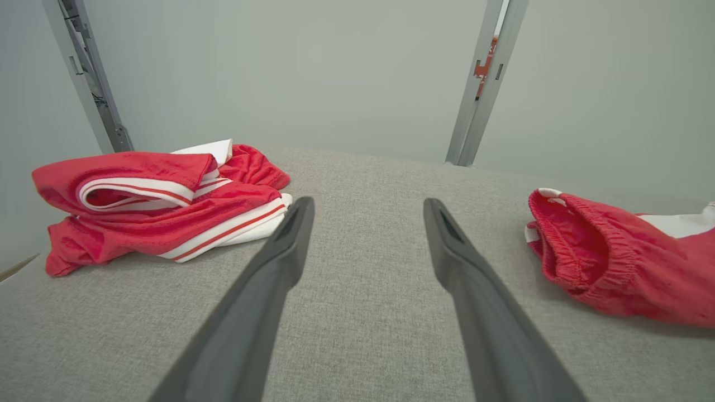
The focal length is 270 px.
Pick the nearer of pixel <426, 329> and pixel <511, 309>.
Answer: Pixel <511, 309>
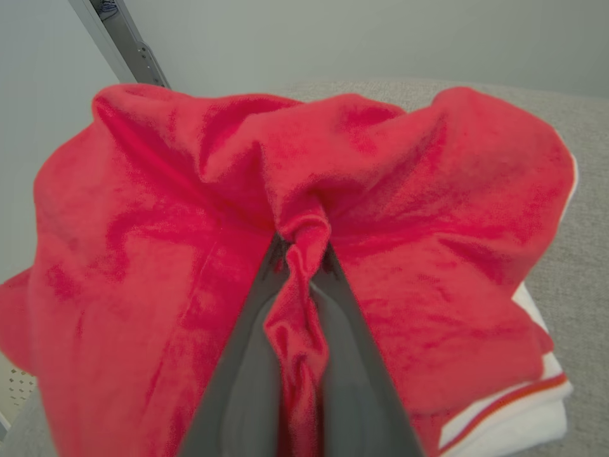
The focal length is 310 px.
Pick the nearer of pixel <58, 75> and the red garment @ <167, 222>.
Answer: The red garment @ <167, 222>
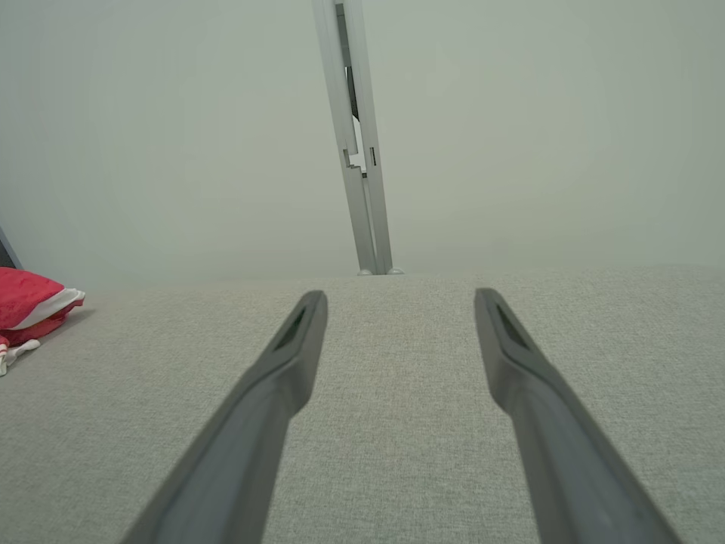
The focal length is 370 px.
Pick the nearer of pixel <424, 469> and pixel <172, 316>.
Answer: Pixel <424, 469>
